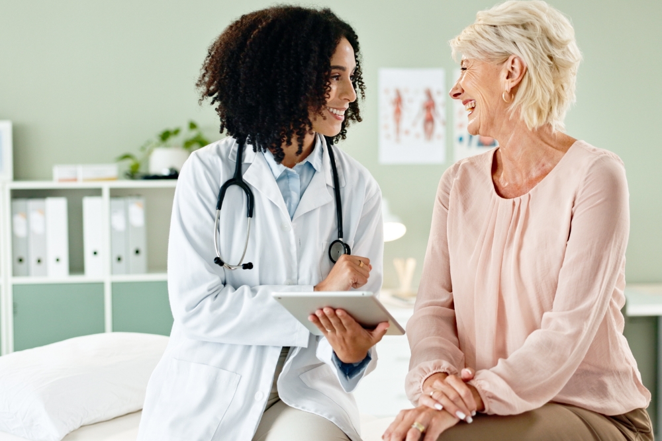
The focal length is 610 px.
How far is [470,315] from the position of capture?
131 centimetres

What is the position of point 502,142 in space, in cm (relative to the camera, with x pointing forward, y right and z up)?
(134, 38, 17)

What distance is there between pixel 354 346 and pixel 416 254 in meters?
1.99

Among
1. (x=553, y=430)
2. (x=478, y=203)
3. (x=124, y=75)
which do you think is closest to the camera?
(x=553, y=430)

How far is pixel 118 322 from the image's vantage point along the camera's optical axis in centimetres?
276

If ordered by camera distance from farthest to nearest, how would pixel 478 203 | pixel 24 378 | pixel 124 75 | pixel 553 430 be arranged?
pixel 124 75, pixel 24 378, pixel 478 203, pixel 553 430

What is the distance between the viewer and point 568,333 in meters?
1.12

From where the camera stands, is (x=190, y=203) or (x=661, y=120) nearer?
(x=190, y=203)

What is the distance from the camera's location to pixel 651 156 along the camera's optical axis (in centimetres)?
320

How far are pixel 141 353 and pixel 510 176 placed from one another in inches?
50.9

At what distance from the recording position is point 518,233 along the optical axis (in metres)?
1.25

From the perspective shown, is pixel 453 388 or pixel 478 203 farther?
pixel 478 203

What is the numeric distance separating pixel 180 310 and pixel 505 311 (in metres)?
0.70

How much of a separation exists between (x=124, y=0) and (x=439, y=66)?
1.60 meters

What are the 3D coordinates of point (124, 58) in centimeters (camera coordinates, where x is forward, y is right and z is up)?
(298, -102, 80)

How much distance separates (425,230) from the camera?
3.16 metres

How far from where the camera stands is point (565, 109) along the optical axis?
132cm

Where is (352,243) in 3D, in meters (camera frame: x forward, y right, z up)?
(1.47, 0.05, -0.06)

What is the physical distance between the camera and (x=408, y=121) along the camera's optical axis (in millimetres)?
3125

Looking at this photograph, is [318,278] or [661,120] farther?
[661,120]

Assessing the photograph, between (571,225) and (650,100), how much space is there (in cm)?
243

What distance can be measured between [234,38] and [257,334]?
2.27ft

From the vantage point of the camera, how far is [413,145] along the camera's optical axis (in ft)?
10.3
